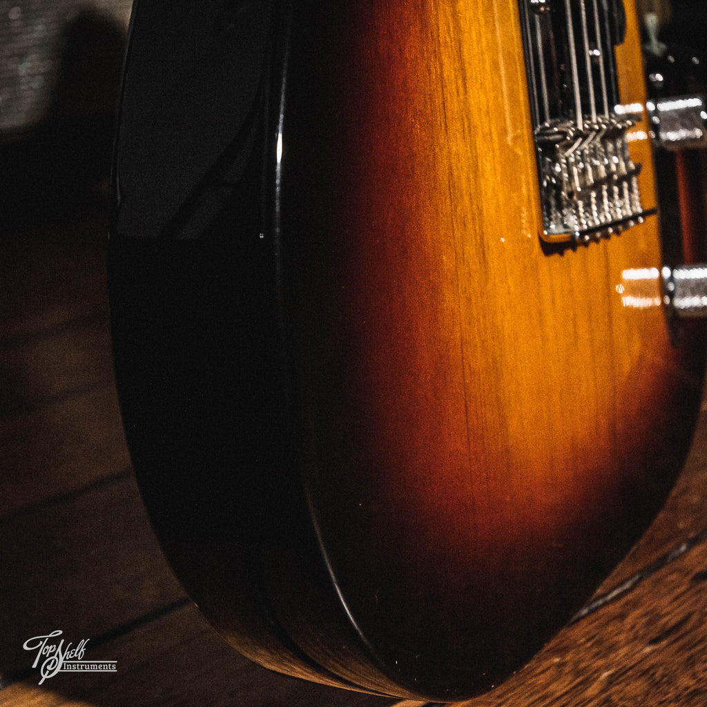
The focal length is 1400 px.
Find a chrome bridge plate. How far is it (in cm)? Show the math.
Location: (587, 179)
Edges: (585, 122), (590, 238)
Span in the image = sqrt((590 - 585)**2 + (238 - 122)**2) = 116 px
True span ~ 3.4 cm
Depth = focal length * true span / span in the image = 1400 * 3.4 / 116 = 41.0 cm
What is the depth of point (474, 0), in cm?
36.8
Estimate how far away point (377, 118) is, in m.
0.333
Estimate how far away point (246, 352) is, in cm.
32.1
